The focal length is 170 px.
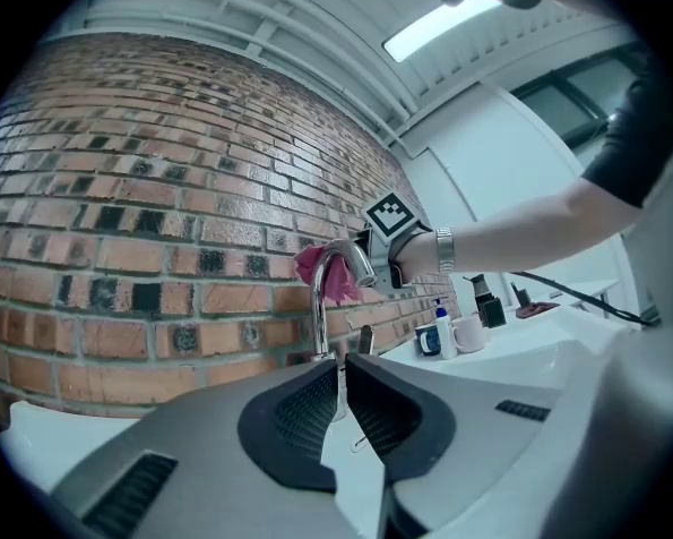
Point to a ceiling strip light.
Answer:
[440,19]

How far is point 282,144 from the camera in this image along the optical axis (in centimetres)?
46.9

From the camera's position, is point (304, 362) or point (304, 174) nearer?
point (304, 362)

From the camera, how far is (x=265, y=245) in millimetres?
327

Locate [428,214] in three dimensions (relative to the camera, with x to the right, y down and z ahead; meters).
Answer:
(0.848, -0.515, 1.430)

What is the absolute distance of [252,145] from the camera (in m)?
0.388

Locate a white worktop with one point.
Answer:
(544, 326)

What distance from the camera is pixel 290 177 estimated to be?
0.441 meters

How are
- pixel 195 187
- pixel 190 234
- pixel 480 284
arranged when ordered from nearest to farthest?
pixel 190 234
pixel 195 187
pixel 480 284

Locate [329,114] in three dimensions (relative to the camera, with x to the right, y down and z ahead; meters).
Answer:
(-0.049, -0.982, 0.868)

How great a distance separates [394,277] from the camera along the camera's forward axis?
0.831 ft

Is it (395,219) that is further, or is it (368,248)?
(368,248)

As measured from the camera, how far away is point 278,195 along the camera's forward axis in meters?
0.393

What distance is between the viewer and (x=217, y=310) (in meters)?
0.232

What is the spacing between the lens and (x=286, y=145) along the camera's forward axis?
18.93 inches

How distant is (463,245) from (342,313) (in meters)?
0.288

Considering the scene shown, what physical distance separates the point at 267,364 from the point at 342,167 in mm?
741

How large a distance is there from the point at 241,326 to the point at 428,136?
219.7 cm

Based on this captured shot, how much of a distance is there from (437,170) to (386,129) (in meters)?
0.630
